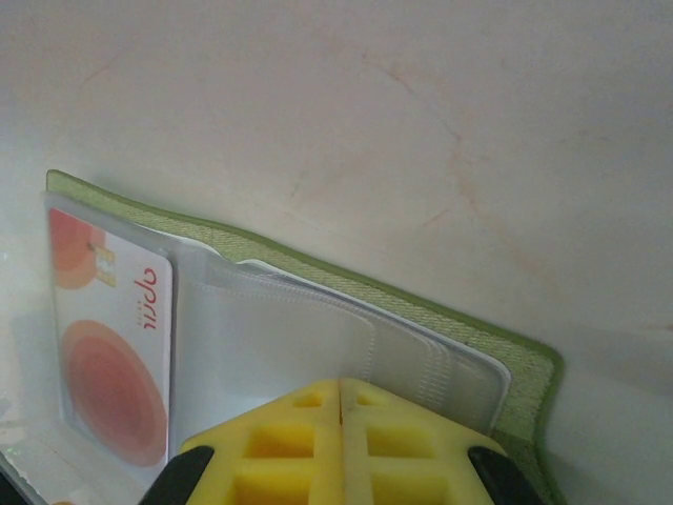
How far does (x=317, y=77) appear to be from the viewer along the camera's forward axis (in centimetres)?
8.7

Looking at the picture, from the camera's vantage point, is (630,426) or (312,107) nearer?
(630,426)

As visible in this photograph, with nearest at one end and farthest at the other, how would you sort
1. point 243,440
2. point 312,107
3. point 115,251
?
point 243,440 < point 312,107 < point 115,251

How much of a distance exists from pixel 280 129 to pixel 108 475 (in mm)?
192

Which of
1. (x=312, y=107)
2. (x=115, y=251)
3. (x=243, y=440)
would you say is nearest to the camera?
(x=243, y=440)

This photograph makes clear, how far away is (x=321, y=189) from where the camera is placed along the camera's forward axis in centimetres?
9.3

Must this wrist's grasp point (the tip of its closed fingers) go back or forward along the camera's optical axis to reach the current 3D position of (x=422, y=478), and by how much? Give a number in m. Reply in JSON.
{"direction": "back", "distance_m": 0.035}

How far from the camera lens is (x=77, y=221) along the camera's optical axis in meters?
0.124

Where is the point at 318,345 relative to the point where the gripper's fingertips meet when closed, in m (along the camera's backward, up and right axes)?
(-0.003, 0.012, -0.005)

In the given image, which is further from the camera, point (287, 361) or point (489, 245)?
point (287, 361)

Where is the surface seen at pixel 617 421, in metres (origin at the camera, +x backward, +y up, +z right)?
(-0.069, -0.029, 0.048)

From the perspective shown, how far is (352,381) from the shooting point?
88mm

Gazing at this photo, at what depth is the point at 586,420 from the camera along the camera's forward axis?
0.072 meters

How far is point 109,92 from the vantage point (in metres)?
0.129

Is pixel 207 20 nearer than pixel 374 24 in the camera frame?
No

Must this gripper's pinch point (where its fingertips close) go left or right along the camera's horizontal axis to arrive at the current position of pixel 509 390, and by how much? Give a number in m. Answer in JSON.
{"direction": "right", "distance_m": 0.031}

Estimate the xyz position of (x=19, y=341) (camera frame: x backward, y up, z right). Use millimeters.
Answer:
(-224, -49, -172)

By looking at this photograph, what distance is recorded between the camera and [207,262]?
10.8cm

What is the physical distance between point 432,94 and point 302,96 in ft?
0.098

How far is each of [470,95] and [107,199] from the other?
0.106 m

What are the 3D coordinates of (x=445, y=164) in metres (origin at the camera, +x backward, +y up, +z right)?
(-0.076, 0.016, 0.021)

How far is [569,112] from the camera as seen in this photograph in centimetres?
6.4

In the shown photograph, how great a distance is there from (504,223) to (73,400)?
16.4 cm

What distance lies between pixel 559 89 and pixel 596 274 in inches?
1.18

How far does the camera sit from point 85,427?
0.506ft

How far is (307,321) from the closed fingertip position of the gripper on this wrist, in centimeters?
1.9

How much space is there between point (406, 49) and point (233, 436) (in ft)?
0.243
